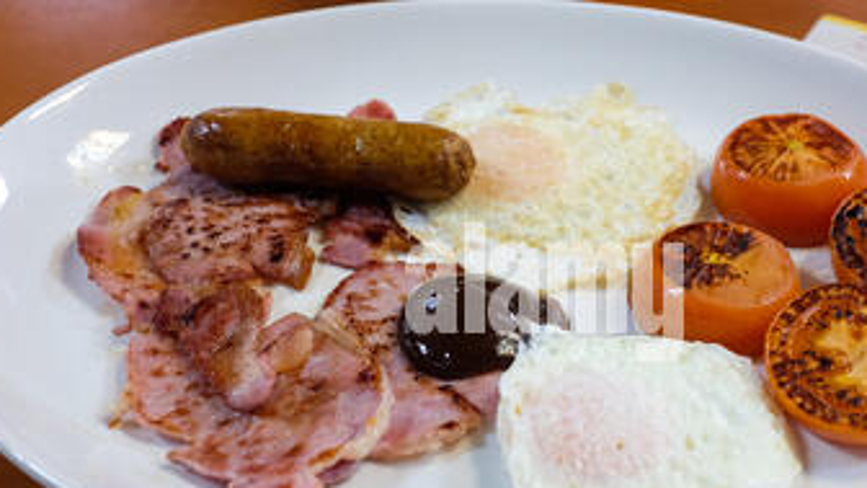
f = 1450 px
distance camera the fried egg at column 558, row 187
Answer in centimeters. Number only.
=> 49.4
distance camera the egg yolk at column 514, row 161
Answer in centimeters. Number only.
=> 49.8
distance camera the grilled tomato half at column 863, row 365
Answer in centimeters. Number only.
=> 41.2
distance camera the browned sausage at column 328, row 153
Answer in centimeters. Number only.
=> 47.0
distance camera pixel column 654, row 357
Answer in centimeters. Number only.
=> 41.6
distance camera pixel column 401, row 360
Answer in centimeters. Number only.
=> 43.3
